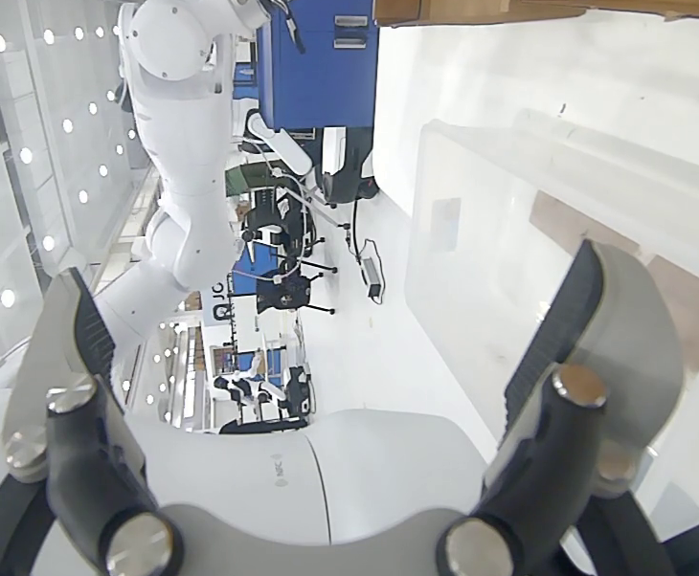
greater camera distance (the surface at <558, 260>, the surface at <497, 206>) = surface at <497, 206>
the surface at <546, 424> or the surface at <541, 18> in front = surface at <546, 424>
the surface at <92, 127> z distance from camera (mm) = 6699
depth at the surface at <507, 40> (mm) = 435
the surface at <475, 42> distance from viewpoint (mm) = 483
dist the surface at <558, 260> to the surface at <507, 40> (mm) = 217
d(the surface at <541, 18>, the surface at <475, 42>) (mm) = 139
